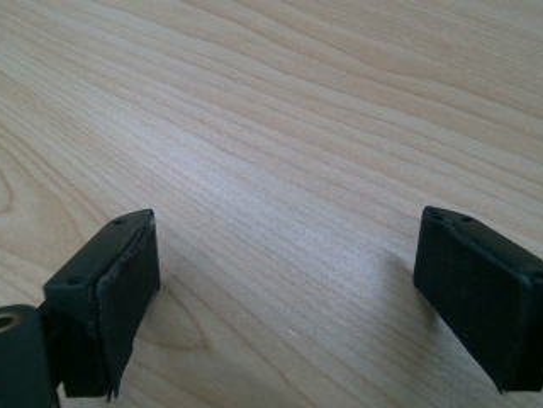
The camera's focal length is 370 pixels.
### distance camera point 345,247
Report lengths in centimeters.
~11.8 cm

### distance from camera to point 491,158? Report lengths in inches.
~5.3 in

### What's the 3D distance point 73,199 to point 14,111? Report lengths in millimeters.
~48 mm

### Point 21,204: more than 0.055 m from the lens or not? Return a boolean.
true

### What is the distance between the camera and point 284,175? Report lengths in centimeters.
~12.8 cm

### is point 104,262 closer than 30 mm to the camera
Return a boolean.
false

